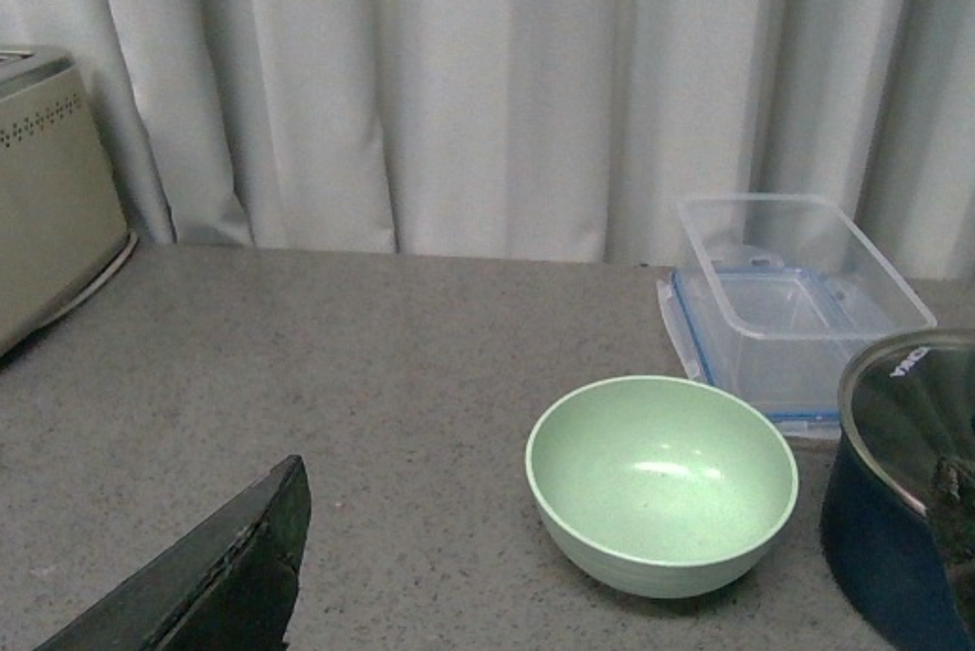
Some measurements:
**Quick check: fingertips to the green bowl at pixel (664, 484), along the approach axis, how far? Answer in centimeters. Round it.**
About 25 cm along the axis.

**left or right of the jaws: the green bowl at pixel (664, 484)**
Right.

